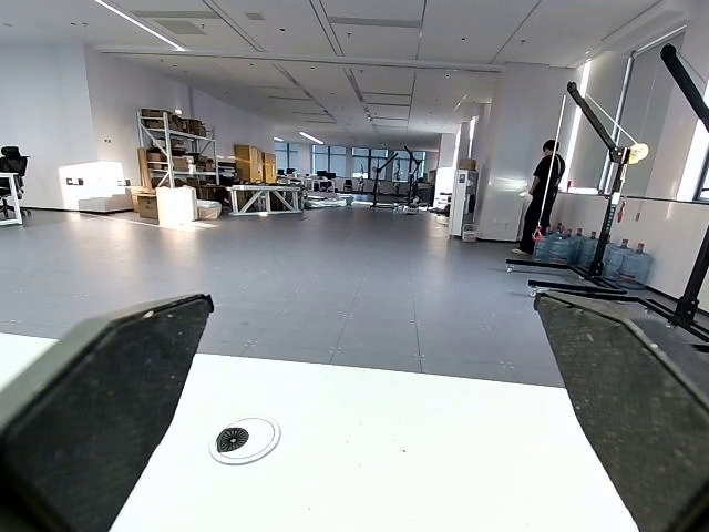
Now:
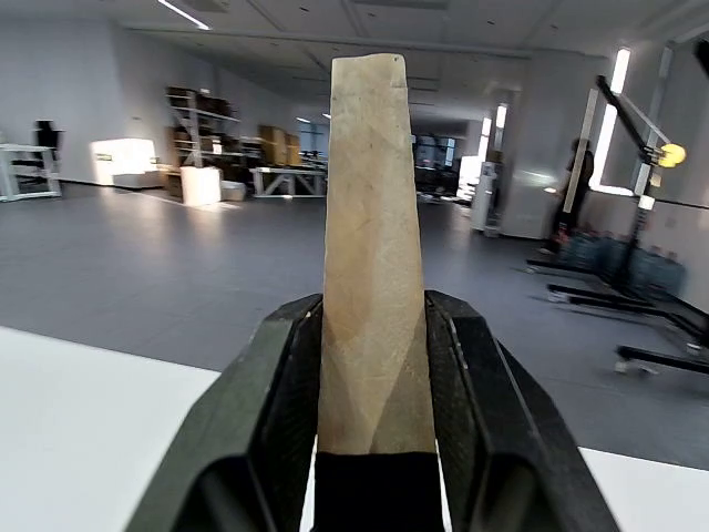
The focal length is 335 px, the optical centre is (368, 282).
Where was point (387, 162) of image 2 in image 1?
moved
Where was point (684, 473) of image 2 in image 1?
out of view
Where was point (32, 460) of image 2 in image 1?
hidden
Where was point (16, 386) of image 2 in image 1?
hidden
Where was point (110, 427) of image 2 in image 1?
hidden
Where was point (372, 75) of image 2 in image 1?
moved
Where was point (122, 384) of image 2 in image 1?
hidden
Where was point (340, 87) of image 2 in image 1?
moved
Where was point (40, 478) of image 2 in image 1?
hidden
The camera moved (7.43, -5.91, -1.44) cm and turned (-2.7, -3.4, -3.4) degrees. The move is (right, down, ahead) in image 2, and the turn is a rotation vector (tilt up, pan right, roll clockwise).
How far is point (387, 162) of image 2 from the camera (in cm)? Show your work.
Same point in image 1: it moved, so can't triangulate
Depth by eye ≈ 10.6 cm
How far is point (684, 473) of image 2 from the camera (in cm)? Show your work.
Same point in image 1: out of view, so can't triangulate
Depth by eye ≈ 37.3 cm
